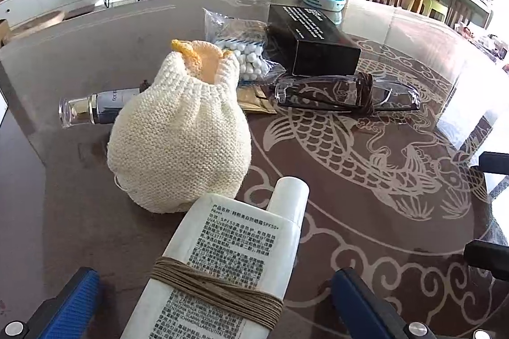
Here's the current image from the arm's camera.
<question>Please work out how wide the knit pouch is.</question>
<answer>61 mm</answer>
<question>Find the table. Give the pixel, then the depth in millimetres.</question>
<answer><79, 203>, 138 mm</answer>
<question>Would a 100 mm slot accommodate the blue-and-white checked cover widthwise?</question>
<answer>I don't see the blue-and-white checked cover anywhere in the frame.</answer>
<question>Point to the white bottle, then give the depth in millimetres.</question>
<answer><206, 309>, 89 mm</answer>
